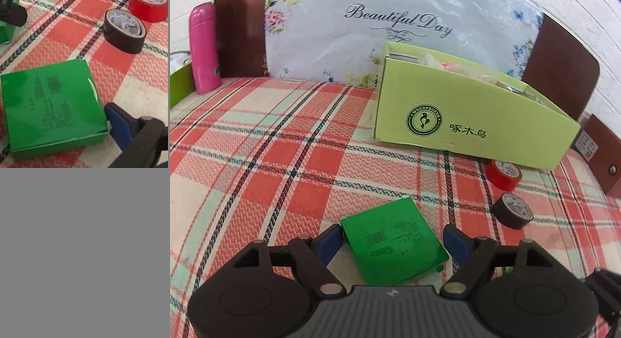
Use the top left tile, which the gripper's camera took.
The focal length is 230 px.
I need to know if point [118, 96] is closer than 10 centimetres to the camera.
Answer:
No.
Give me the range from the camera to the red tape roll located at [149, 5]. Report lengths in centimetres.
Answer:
Approximately 22.4 centimetres.
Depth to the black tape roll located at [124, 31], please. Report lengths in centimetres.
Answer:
Approximately 19.6 centimetres.
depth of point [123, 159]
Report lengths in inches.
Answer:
Approximately 2.8 inches.
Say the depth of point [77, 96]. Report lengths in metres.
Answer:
Approximately 0.135 metres.
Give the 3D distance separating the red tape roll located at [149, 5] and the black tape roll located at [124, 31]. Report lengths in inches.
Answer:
Approximately 2.2 inches.
